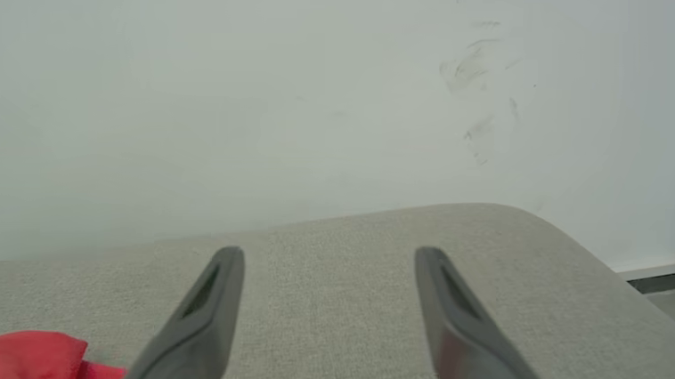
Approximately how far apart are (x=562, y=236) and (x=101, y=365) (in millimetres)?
416

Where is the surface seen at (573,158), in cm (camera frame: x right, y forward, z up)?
(37.1, 69.8, 4.8)

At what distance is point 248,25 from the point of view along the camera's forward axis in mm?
567

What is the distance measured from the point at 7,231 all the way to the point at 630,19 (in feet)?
3.100

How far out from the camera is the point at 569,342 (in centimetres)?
28.3

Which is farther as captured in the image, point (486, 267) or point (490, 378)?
point (486, 267)

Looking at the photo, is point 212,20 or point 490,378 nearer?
point 490,378

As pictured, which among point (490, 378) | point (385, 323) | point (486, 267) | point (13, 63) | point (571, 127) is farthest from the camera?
point (571, 127)

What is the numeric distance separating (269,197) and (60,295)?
337mm

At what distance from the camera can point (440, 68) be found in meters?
0.618

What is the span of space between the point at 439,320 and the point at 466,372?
0.011 meters

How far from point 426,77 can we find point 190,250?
395 mm

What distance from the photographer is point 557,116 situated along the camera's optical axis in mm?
665

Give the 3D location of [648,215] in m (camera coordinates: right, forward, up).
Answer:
(0.543, 0.760, -0.046)

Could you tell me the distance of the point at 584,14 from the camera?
614mm

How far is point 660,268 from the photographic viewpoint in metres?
0.802

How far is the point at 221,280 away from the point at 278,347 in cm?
21.3

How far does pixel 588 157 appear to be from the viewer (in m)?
0.700

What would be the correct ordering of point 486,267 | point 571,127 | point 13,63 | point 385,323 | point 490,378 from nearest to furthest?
point 490,378, point 385,323, point 486,267, point 13,63, point 571,127

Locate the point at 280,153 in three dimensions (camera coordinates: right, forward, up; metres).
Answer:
(-0.083, 0.632, 0.051)

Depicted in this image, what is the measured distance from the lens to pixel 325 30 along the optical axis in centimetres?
58.1

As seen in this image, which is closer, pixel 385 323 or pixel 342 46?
pixel 385 323

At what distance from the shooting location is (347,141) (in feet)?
2.095
